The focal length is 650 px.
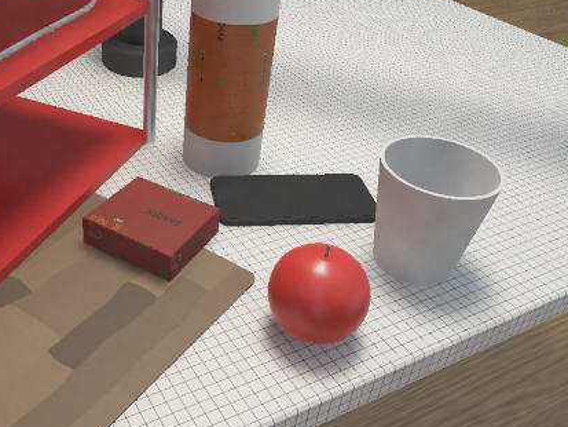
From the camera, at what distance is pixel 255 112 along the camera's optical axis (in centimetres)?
57.8

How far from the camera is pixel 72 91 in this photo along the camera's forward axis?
28.05 inches

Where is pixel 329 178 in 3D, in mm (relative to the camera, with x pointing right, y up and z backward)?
(41, 33, -617)

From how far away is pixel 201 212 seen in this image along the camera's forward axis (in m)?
0.513

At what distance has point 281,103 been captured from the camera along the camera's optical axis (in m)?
0.751

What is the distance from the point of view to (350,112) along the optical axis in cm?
75.5

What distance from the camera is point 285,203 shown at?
1.882ft

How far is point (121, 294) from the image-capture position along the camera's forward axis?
18.18 inches

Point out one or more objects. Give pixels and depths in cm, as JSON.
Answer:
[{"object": "cup", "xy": [424, 218], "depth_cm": 47.6}, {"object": "box", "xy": [151, 227], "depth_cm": 48.8}]

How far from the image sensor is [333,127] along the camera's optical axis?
720 mm
